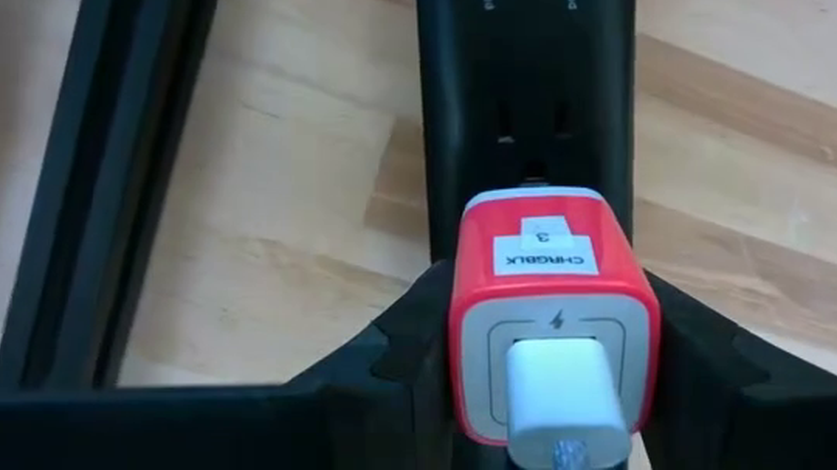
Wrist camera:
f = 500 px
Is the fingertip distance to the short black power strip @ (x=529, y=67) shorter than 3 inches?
Yes
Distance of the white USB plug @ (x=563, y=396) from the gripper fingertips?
43 millimetres
